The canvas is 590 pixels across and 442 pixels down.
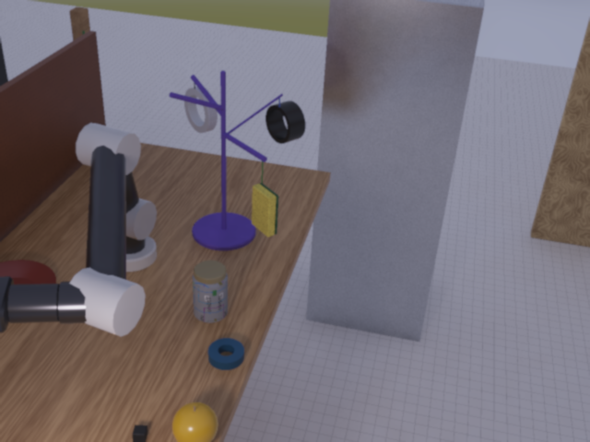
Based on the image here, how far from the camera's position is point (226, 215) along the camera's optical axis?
1.73 m

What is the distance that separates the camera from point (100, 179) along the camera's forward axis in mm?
1341

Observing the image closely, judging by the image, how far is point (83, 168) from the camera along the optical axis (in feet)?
6.57

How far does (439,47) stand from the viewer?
80.36 inches

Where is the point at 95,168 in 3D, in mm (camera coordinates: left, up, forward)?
(387, 103, 1371)

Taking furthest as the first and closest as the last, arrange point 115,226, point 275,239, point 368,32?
point 368,32
point 275,239
point 115,226

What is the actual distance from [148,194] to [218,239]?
0.30 metres

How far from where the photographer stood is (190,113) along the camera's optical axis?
1714 millimetres

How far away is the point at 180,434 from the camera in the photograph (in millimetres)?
1171

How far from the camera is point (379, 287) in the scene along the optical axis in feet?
8.33

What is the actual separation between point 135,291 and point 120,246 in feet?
0.37

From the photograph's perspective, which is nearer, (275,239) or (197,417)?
(197,417)

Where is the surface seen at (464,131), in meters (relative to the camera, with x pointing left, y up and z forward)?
(-1.005, 0.534, 4.206)

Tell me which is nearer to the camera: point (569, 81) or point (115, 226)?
point (115, 226)

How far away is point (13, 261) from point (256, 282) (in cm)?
54.7

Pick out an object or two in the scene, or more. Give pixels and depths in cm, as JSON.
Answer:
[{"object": "jar", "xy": [210, 291], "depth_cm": 142.4}]

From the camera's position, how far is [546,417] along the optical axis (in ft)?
7.70

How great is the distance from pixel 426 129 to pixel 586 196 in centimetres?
127.2
